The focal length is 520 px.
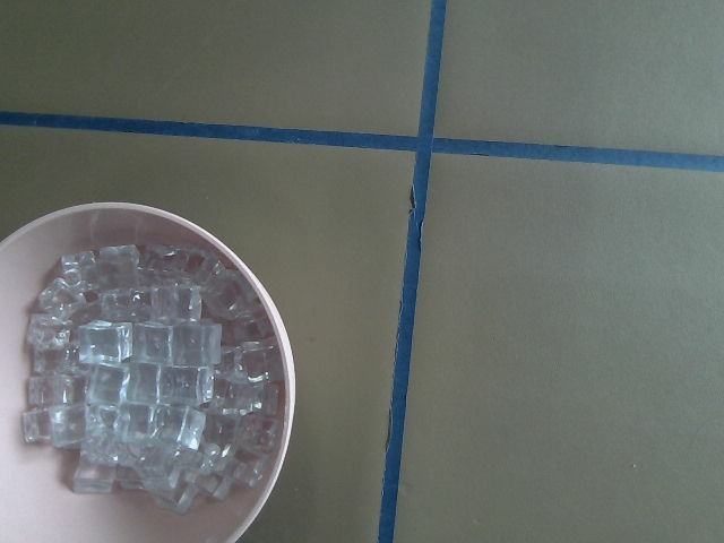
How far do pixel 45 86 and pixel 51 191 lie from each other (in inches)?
3.17

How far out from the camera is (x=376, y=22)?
1.199 feet

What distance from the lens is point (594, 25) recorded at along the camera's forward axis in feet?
1.143

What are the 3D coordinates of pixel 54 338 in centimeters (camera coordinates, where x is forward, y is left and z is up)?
(33.1, 19.6, -4.4)

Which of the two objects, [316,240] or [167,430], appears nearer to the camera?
[167,430]

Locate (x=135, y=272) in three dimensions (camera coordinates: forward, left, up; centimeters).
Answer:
(32.4, 14.1, -0.1)

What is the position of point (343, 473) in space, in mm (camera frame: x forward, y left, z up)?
(354, 14, -138)

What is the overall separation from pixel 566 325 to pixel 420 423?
116mm

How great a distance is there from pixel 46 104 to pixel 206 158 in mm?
134

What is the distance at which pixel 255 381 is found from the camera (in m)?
0.303

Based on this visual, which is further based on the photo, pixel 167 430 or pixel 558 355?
pixel 558 355

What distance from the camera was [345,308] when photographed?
14.15 inches

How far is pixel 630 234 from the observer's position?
1.117ft

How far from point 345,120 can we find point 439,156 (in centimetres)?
7.0

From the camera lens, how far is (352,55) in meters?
0.366

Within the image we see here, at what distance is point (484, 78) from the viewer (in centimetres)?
35.5

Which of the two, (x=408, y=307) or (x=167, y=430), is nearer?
(x=167, y=430)

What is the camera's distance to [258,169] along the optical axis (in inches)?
14.60

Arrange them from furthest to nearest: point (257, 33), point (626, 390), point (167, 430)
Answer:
point (257, 33) > point (626, 390) > point (167, 430)

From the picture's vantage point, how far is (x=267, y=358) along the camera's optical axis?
0.298m

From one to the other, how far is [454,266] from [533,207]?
0.065m

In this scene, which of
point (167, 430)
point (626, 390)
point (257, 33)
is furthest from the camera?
point (257, 33)
